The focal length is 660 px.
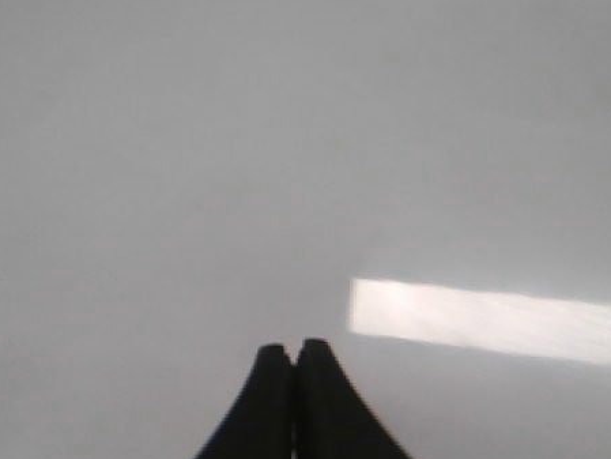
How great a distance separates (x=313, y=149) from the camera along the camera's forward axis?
26.2cm

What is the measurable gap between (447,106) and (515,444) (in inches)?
5.00

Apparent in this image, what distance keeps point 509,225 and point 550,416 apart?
0.06 metres

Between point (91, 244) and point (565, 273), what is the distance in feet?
0.57

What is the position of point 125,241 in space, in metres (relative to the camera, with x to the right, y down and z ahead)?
(-0.069, 0.005, 0.257)

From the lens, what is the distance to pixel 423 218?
235 mm

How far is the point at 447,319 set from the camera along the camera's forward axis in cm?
21.5

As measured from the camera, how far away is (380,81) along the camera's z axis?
0.27 metres

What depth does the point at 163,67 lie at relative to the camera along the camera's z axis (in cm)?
30.4

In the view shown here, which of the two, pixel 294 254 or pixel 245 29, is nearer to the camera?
pixel 294 254

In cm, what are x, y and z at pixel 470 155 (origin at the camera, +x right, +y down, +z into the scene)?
(6.0, -2.7, 24.5)

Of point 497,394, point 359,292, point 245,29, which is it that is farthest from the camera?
point 245,29

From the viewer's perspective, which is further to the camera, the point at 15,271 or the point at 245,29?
the point at 245,29

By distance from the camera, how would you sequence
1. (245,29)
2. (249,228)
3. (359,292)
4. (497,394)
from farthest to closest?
(245,29) > (249,228) > (359,292) > (497,394)

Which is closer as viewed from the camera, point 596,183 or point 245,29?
point 596,183

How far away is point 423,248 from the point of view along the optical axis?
0.23m

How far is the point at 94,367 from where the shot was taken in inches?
9.12

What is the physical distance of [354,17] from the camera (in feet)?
0.97

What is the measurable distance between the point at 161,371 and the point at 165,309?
2.3 cm

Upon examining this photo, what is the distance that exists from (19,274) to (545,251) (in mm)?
194

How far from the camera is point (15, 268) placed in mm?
261

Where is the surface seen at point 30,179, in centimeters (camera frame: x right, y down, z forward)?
(-11.8, -2.2, 28.5)

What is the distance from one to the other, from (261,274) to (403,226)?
0.174ft
